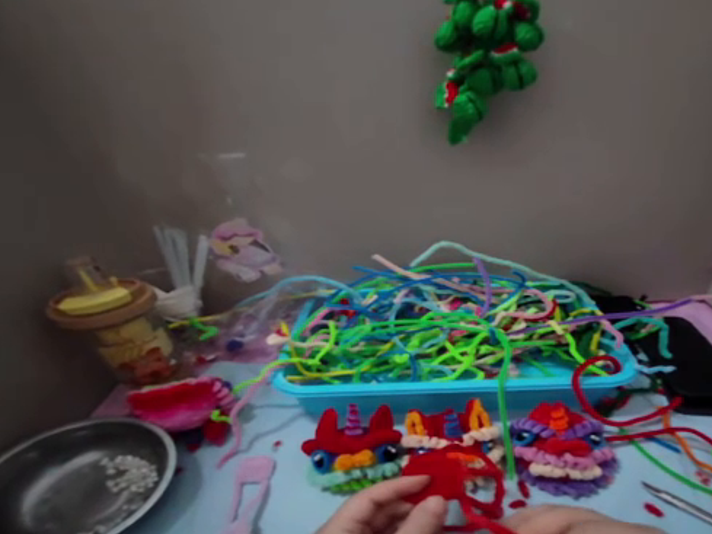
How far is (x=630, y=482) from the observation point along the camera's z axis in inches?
13.25

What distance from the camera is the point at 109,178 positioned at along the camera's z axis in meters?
0.653

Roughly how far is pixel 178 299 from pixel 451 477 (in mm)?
451

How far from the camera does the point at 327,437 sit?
39.5 centimetres

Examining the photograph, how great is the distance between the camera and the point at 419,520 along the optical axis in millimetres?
264

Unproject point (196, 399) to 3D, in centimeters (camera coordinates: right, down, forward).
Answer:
(-15.0, 17.2, 45.5)

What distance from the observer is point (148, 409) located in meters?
0.456

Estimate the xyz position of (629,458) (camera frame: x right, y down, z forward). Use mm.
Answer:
(246, 231, 360)

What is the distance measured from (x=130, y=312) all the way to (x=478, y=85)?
0.423 metres

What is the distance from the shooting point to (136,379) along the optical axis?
1.718 feet

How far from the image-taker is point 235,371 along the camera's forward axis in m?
0.564

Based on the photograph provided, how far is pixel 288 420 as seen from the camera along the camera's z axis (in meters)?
0.478

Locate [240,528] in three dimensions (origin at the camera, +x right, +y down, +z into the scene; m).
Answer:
(-0.089, 0.272, 0.350)

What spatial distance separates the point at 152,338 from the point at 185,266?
16.7 centimetres

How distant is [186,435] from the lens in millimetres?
453
